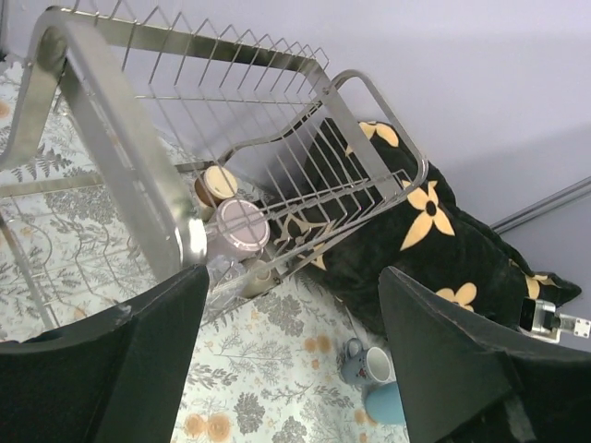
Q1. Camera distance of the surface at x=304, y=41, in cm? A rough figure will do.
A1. 62 cm

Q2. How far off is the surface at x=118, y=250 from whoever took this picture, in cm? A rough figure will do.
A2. 59 cm

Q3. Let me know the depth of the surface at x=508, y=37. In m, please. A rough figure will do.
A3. 0.61 m

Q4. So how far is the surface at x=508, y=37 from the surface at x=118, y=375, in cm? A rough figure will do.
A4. 75 cm

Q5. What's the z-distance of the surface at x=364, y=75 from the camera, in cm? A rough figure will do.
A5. 50 cm

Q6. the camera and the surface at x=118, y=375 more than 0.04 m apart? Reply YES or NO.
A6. YES

